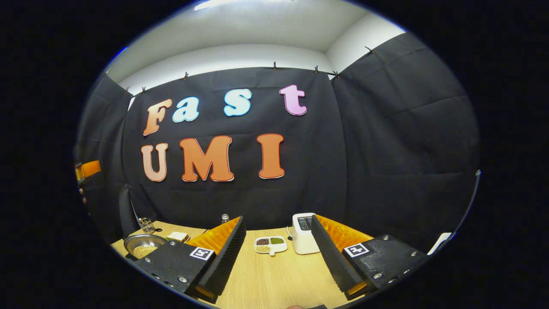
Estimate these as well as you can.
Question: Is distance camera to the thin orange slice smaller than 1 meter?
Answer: Thin orange slice not visible

